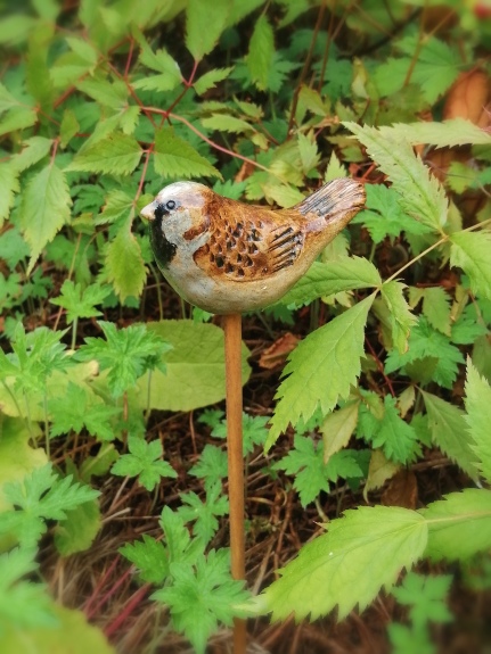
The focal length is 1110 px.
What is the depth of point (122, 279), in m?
0.63
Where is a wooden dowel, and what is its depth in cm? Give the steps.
Pixel: (235, 460)
Opposite edges: (232, 314), (239, 653)
Size in pixels = √((239 - 232)² + (653 - 314)²) = 339 px
Physical size ≈ 16.0 cm
Depth = focal length × physical size / size in pixels = 1110 × 16.0 / 339 = 52.4 cm
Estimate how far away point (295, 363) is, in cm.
52.5
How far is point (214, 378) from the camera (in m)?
0.67
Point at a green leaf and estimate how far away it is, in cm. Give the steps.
Pixel: (348, 563)
Opposite edges: (268, 610), (423, 519)
Size in pixels = √((423 - 268)² + (610 - 519)²) = 180 px
Physical size ≈ 8.0 cm
Depth = focal length × physical size / size in pixels = 1110 × 8.0 / 180 = 49.3 cm
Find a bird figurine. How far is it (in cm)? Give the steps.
Pixel: (242, 241)
Opposite edges: (155, 257), (362, 205)
Size in pixels = √((362 - 155)² + (257 - 205)²) = 213 px
Physical size ≈ 9.4 cm
Depth = focal length × physical size / size in pixels = 1110 × 9.4 / 213 = 49.0 cm
